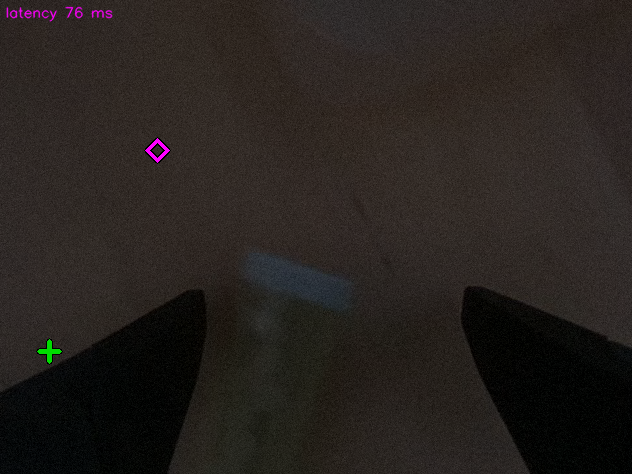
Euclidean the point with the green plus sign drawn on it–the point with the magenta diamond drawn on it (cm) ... 5.8
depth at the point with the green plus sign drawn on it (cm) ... 10.3
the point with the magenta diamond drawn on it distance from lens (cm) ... 11.2
